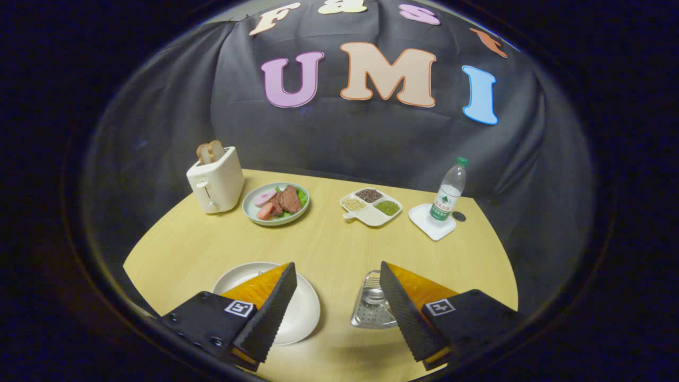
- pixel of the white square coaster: (432, 223)
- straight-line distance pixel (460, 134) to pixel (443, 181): 34 cm
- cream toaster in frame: 1
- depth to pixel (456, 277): 30 cm
